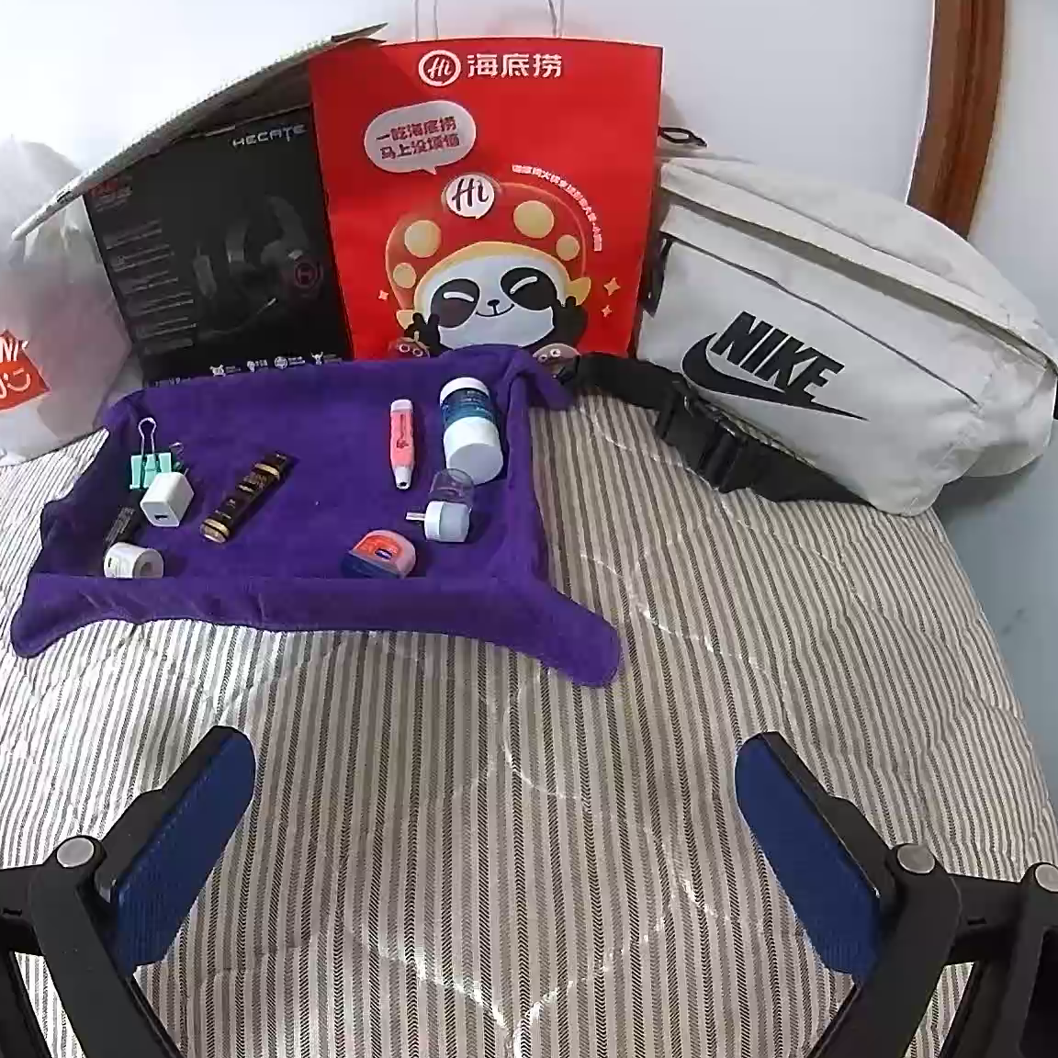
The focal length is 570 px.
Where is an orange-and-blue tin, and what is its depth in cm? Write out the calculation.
Location: (380, 554)
Edge pixels: (349, 552), (417, 555)
Apparent size = √((417 - 349)² + (555 - 552)²) = 68 px
Actual size ≈ 3.8 cm
Depth = focal length × actual size / apparent size = 570 × 3.8 / 68 = 31.9 cm
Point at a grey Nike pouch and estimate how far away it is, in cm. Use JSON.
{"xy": [835, 352], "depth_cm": 30.3}
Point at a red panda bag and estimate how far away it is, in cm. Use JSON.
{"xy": [495, 205], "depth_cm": 33.1}
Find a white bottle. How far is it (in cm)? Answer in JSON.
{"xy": [472, 430], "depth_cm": 34.2}
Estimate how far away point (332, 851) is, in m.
0.23
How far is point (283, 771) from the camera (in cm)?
25.4
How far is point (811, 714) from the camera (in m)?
0.26
